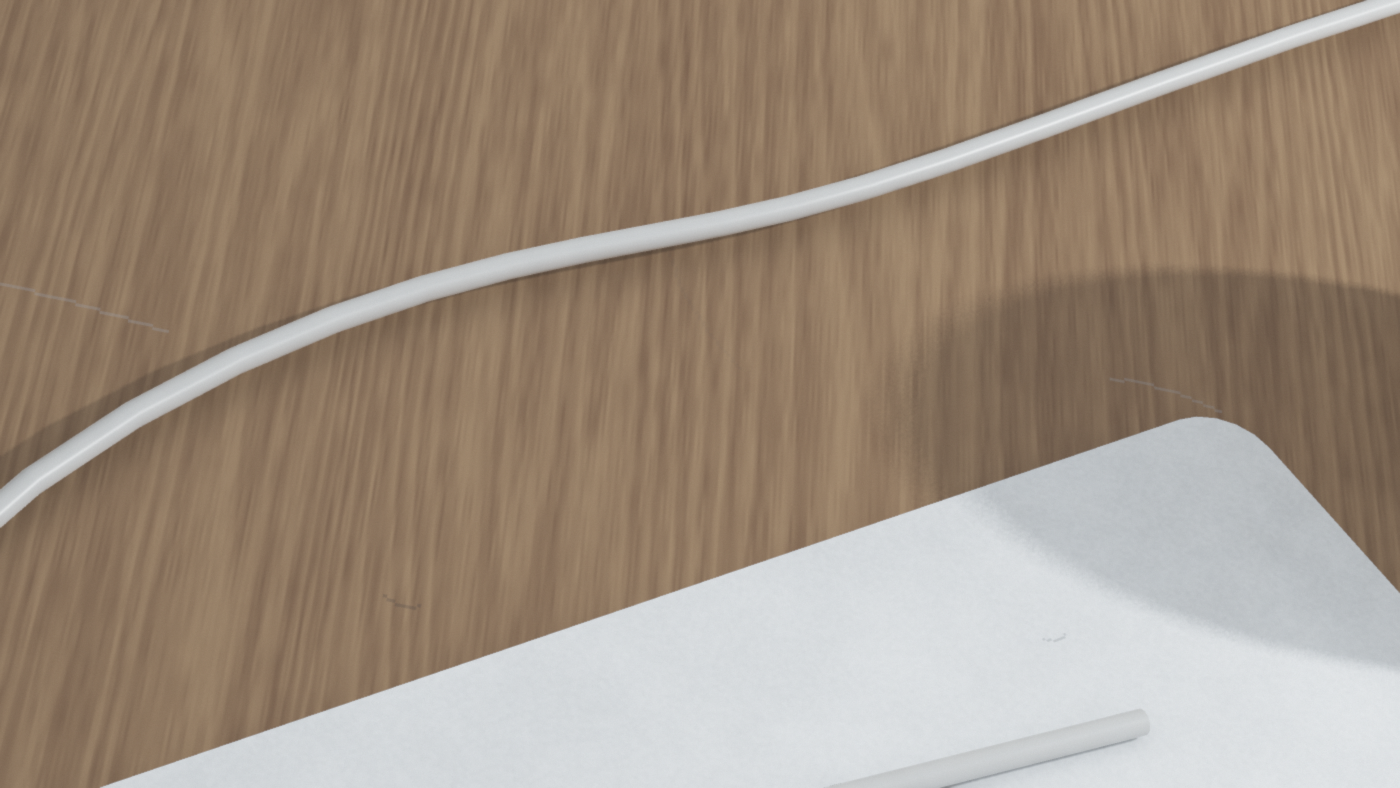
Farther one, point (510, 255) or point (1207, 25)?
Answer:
point (1207, 25)
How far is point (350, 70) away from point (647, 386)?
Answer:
0.066 metres
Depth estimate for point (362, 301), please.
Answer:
0.452 metres
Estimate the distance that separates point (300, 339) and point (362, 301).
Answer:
0.010 metres
